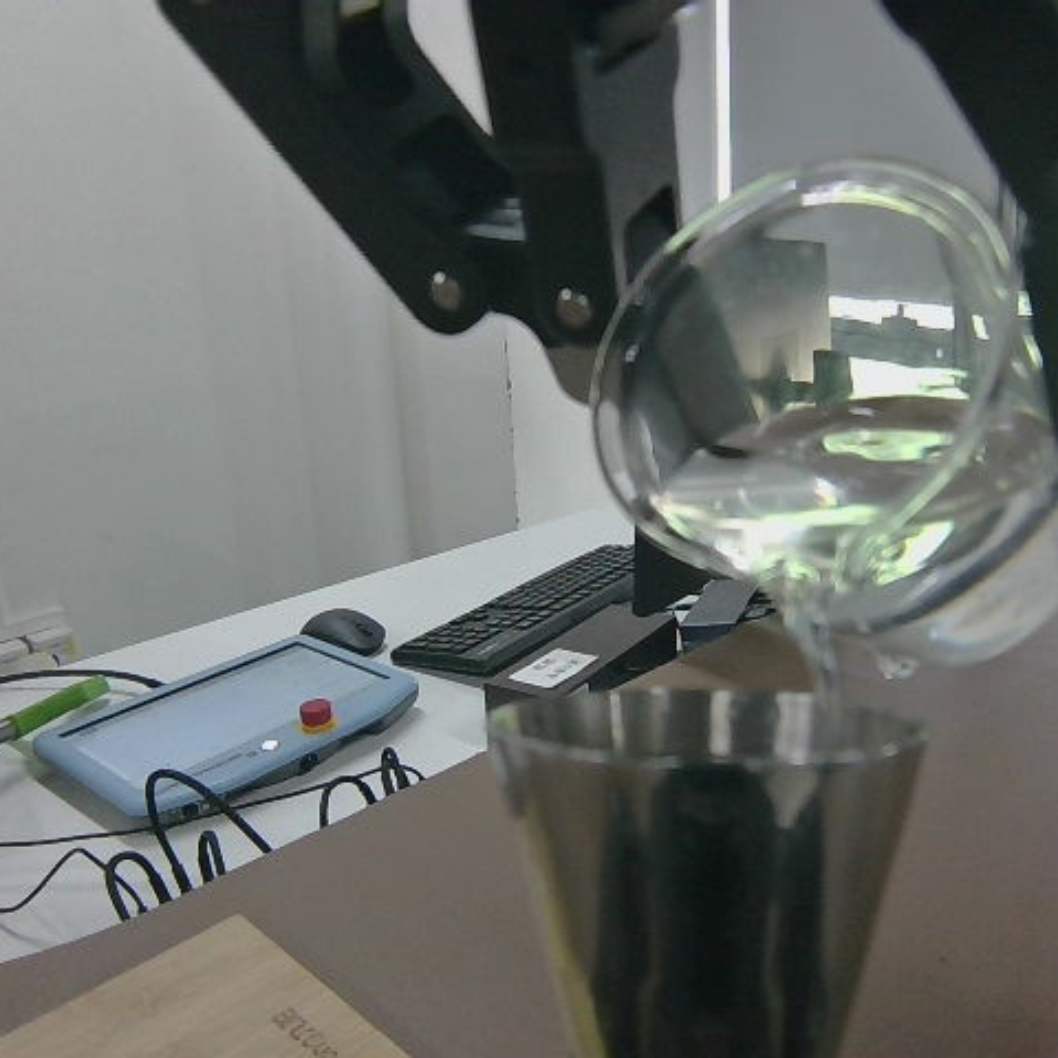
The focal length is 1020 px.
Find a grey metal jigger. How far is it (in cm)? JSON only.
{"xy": [713, 832], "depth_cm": 11.3}
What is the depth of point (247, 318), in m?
2.614
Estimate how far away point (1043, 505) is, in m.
0.136
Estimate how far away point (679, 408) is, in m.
0.140
